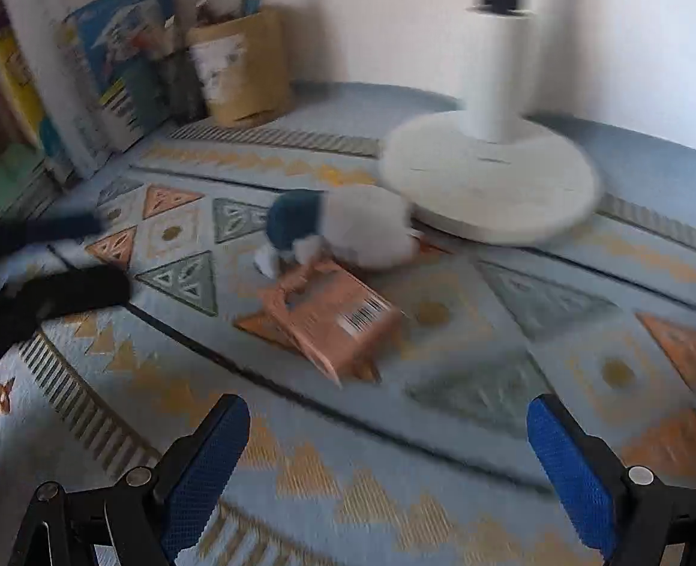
Q1. Which sits further from the lens, point (466, 178) or the orange carton at (331, 318)?
A1. Point (466, 178).

Q2. Distance of point (360, 156) from the lens?
A2. 0.280 metres.

Q3. Depth order question: does the tan pen holder at (241, 66) come after point (323, 454) going away from the camera?
A3. Yes.

Q4. does point (524, 140) sit further than 0.42 metres away from the lens
A4. No.

